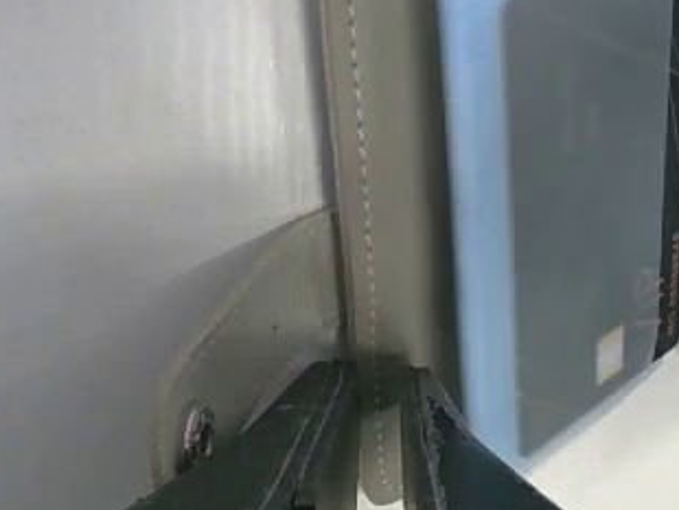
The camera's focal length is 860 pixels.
### distance camera the point at (647, 112)
6.0 inches

### Please compute the straight-line distance between the point at (204, 399) and the point at (647, 112).
3.6 inches

### Which is closer: the point at (533, 416), the point at (112, 86)?
the point at (112, 86)

### Calculate the distance from the point at (158, 160) to the point at (533, 416).
3.4 inches

### Find the distance between the point at (158, 160) and the camera.
4.7 inches

### Give me the depth of the point at (272, 123).
5.0 inches

### Estimate the real-world distance between the point at (272, 123) and the point at (112, 86).
0.9 inches

### Is the camera more than 11 inches away from the point at (204, 399)? Answer yes or no.
no

